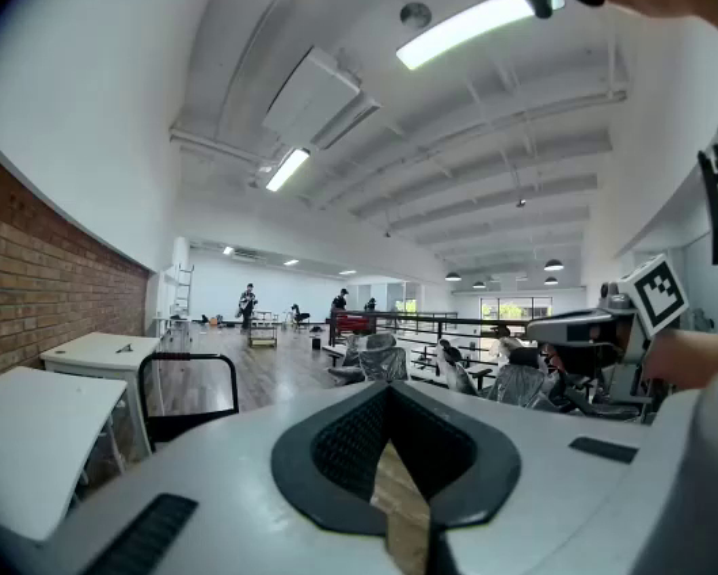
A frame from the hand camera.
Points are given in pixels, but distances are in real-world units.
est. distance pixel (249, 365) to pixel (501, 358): 3.66 metres
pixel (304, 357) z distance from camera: 4.13 metres
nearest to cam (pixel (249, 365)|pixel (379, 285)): Pixel (249, 365)
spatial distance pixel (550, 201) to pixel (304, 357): 6.36 metres
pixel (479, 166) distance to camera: 2.89 metres
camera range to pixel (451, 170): 3.15 metres
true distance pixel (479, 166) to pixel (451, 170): 0.52 metres
